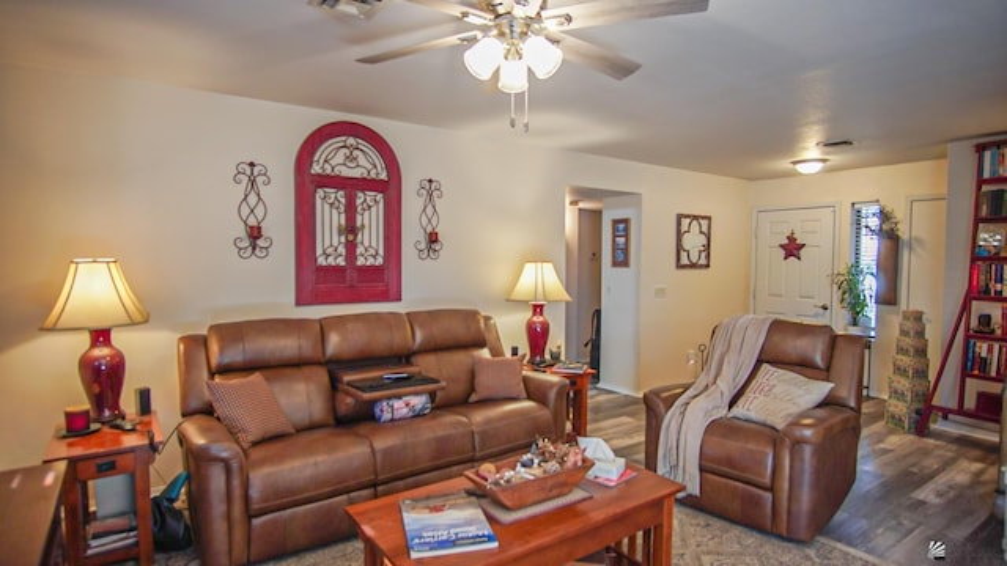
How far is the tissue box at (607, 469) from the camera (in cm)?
224.6
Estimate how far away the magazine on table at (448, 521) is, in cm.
178.9
